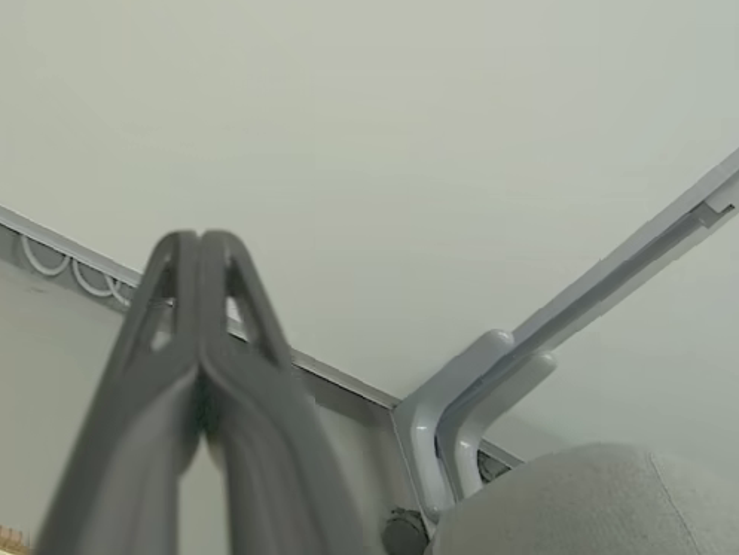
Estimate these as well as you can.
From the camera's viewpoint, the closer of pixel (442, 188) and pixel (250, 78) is pixel (250, 78).
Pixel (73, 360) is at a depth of 743 mm.
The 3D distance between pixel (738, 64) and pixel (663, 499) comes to 407 mm.
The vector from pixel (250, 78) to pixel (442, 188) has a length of 239 mm.
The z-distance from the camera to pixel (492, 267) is 869 mm.
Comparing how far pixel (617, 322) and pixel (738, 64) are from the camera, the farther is pixel (617, 322).
